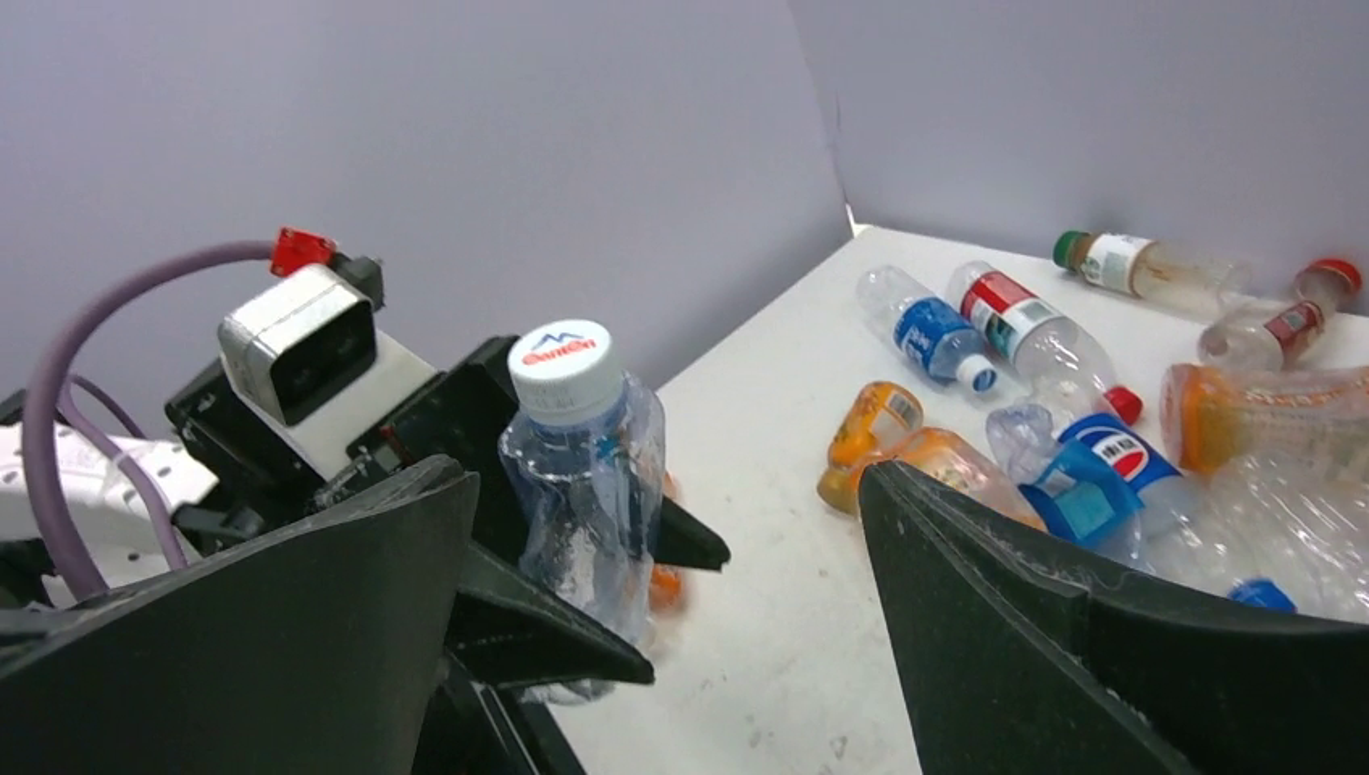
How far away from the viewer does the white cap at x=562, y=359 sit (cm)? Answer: 19.6
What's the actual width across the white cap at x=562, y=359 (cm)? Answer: 3.0
